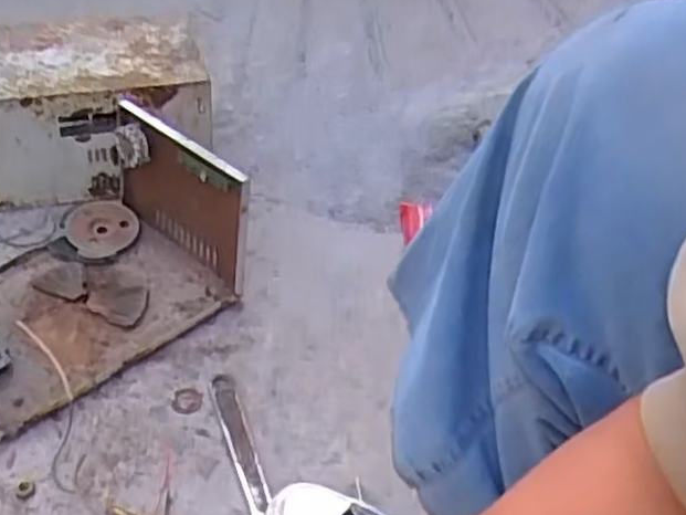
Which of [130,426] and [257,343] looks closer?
[130,426]

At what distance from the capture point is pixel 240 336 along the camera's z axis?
888 millimetres

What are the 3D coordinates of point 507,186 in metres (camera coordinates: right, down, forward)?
(0.085, -0.037, 0.428)

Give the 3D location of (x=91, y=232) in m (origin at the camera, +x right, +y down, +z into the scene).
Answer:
(-0.302, -0.030, 0.952)

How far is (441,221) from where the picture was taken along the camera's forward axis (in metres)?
0.516

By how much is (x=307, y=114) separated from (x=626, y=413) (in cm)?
88.2

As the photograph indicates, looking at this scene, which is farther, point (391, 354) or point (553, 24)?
point (553, 24)

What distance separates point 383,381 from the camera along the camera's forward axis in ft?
2.756

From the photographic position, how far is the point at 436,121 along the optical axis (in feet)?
3.531

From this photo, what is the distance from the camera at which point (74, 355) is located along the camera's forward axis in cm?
82.6

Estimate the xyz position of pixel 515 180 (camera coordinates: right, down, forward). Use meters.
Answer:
(0.087, -0.040, 0.421)

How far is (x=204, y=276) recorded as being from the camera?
93.3cm

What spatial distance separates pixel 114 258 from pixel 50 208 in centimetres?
14.6

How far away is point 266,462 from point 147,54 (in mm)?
548

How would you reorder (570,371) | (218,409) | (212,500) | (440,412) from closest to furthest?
(570,371) < (440,412) < (212,500) < (218,409)

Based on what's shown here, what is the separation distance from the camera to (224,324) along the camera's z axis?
89.5 cm

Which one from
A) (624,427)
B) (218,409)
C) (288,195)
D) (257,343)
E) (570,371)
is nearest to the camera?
(624,427)

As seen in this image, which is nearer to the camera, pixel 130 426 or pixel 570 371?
pixel 570 371

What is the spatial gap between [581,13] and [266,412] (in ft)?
2.461

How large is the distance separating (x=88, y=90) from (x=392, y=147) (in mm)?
397

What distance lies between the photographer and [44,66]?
966 mm

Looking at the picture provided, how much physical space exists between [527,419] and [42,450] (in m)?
0.500

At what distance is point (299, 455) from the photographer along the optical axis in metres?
0.781
